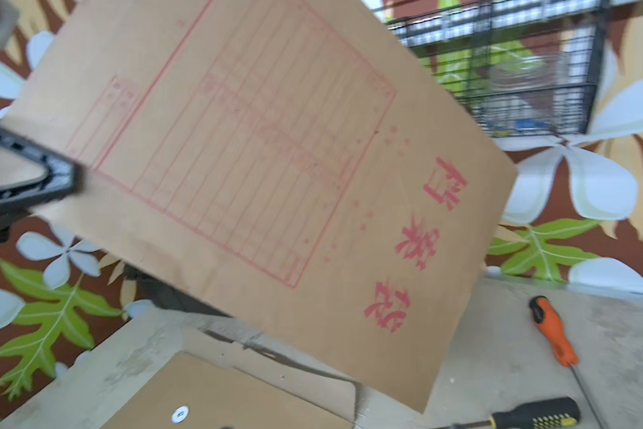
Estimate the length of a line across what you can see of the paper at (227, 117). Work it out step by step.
Physical size ≈ 32.1 cm
Opposite edges: (60, 32), (485, 249)
Apparent size = √((485 - 60)² + (249 - 32)²) = 477 px
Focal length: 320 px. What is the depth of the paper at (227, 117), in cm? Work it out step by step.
Distance = focal length · physical size / apparent size = 320 · 32.1 / 477 = 21.5 cm
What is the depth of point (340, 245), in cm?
22.7
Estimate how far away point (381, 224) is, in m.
0.241
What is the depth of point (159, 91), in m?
0.187
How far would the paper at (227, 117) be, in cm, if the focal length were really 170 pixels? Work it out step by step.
Distance = focal length · physical size / apparent size = 170 · 32.1 / 477 = 11.4 cm
